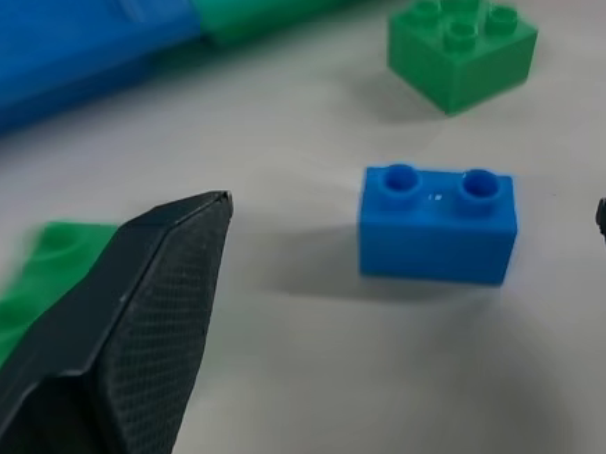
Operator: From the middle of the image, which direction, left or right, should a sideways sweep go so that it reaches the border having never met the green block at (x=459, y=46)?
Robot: left
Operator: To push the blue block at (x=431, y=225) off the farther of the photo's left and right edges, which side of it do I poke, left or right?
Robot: right
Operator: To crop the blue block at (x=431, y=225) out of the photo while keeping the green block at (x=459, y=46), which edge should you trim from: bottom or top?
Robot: bottom
